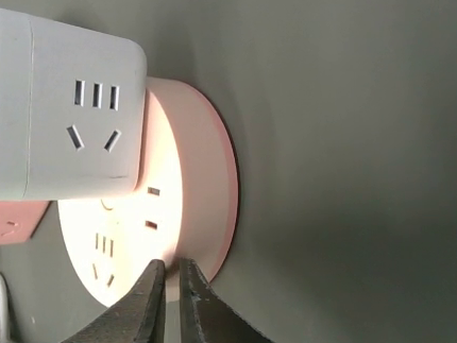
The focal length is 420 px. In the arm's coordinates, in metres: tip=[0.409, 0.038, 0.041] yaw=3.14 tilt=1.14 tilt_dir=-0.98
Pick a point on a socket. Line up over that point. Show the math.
Socket: pixel (180, 212)
Spot straight below the gripper: (177, 267)
Gap right in the image ≈ 0.004 m
Gap up in the image ≈ 0.019 m
Image right, in the arm's axes = (cos(yaw), sin(yaw)) = (cos(3.14), sin(3.14)) = (-1.000, 0.002)
Image up, in the arm's axes = (-sin(yaw), cos(yaw)) = (-0.002, -1.000)
Move = gap right × image right + gap up × image up = 0.004 × (-1.000, 0.002) + 0.019 × (-0.002, -1.000) = (-0.004, -0.019) m
Goal = tip + move = (0.409, 0.038) + (-0.004, -0.019) = (0.405, 0.019) m
Length of the move = √((-0.004)² + (-0.019)²) = 0.019 m
Already lined up (within 0.02 m)? 0.019 < 0.02, so yes
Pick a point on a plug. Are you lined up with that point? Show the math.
Plug: pixel (43, 93)
Spot straight below the gripper: (177, 267)
Gap right in the image ≈ -0.011 m
Gap up in the image ≈ 0.056 m
Image right, in the arm's axes = (cos(yaw), sin(yaw)) = (cos(3.14), sin(3.14)) = (-1.000, 0.002)
Image up, in the arm's axes = (-sin(yaw), cos(yaw)) = (-0.002, -1.000)
Move = gap right × image right + gap up × image up = -0.011 × (-1.000, 0.002) + 0.056 × (-0.002, -1.000) = (0.011, -0.056) m
Goal = tip + move = (0.409, 0.038) + (0.011, -0.056) = (0.420, -0.018) m
Length of the move = √(0.011² + (-0.056)²) = 0.057 m
Lined up (within 0.02 m)? 0.057 ≥ 0.02, so no
